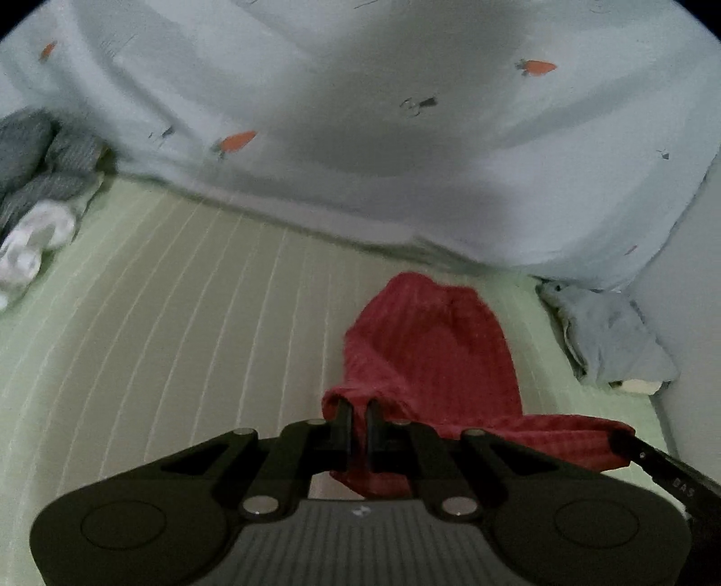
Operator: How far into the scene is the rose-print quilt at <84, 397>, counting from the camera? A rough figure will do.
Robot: No rose-print quilt in view, so I can't say.
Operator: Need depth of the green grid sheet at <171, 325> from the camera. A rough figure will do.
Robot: About 326 mm from the camera.
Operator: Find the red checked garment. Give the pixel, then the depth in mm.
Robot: <433, 356>, 379 mm
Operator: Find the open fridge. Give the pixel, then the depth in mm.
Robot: I can't see the open fridge here.
